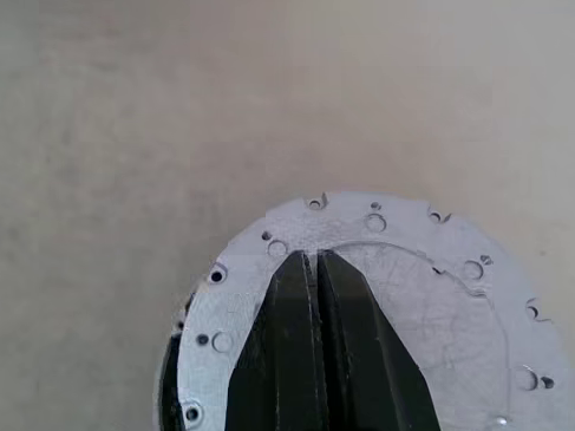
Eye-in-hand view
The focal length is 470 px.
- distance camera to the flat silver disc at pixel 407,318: 10 cm
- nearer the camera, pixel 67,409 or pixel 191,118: pixel 67,409
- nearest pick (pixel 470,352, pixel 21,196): pixel 470,352
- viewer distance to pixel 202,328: 9 cm
